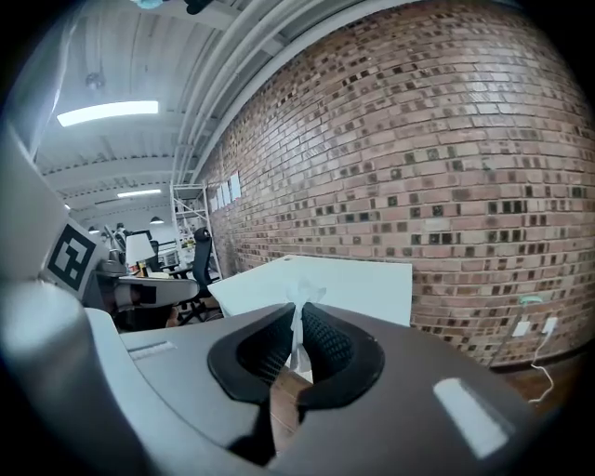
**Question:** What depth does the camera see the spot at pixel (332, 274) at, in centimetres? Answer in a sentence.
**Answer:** Looking through the camera, the spot at pixel (332, 274) is about 59.8 centimetres away.

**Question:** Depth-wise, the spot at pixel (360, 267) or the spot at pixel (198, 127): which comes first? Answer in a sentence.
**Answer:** Of the spot at pixel (360, 267) and the spot at pixel (198, 127), nearest the camera position is the spot at pixel (360, 267).

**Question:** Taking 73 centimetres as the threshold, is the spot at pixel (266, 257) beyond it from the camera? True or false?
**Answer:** True.

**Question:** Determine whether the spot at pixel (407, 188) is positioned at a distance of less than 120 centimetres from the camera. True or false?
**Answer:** True.

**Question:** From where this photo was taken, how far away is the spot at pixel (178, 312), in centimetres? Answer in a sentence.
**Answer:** From where the picture was taken, the spot at pixel (178, 312) is about 123.5 centimetres away.

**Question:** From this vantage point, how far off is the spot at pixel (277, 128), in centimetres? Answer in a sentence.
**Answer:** The image puts the spot at pixel (277, 128) at a depth of 92.8 centimetres.

